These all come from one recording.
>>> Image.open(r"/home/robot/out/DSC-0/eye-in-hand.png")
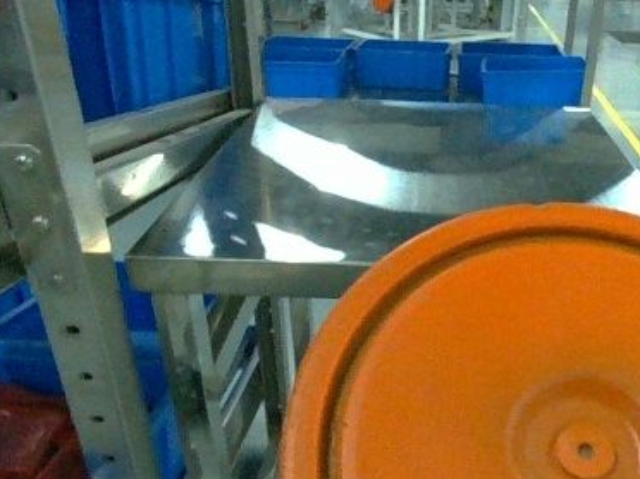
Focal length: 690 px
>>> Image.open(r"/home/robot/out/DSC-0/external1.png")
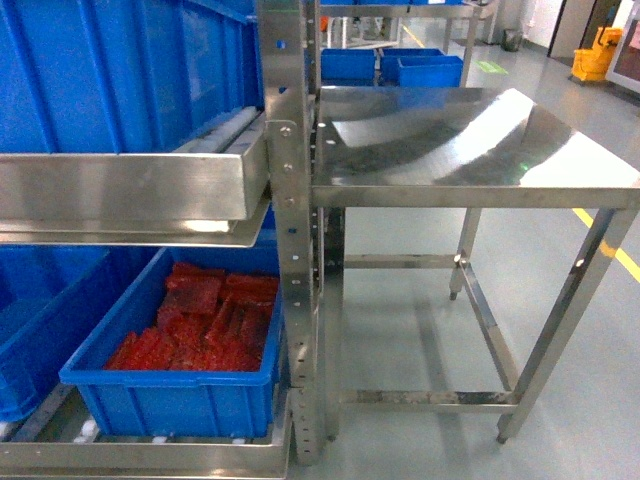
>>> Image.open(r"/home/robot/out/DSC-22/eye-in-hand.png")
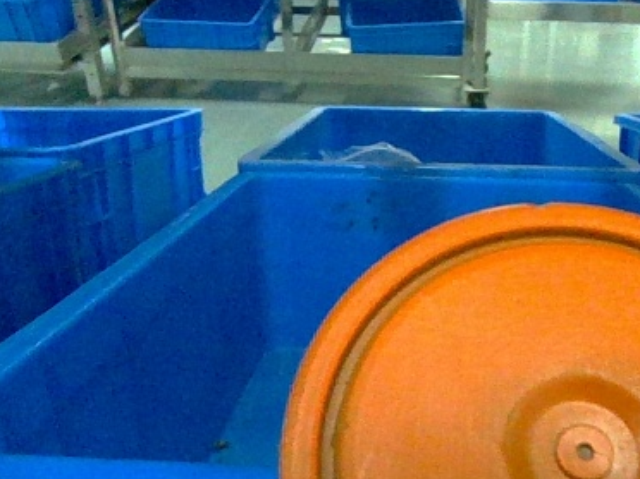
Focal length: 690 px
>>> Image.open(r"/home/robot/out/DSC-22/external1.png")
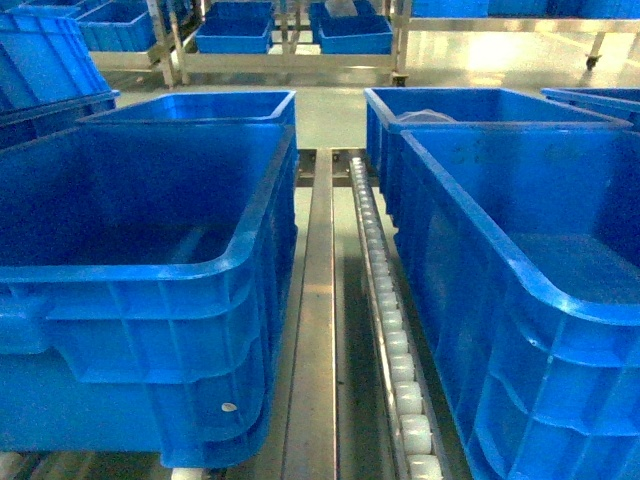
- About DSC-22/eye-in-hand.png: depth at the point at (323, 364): 6.4 cm
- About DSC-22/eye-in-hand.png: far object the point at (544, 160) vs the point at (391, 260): the point at (544, 160)
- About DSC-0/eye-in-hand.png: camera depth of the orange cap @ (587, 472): 6.1 cm
